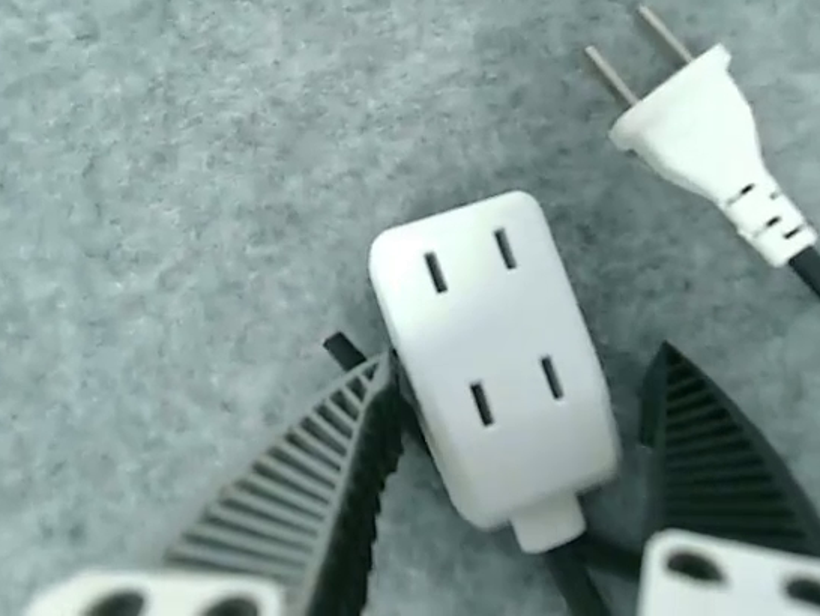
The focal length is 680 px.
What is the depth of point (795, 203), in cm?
12.7
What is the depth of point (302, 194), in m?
0.145
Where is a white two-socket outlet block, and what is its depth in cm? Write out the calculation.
Pixel: (470, 284)
Edges: (446, 212), (562, 542)
Size in pixels = sqrt((562 - 446)^2 + (542 - 212)^2) = 350 px
True size ≈ 6.1 cm
Depth = focal length * true size / size in pixels = 680 * 6.1 / 350 = 11.9 cm
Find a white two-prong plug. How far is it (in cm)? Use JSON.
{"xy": [691, 128], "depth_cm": 12.1}
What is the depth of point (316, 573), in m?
0.078
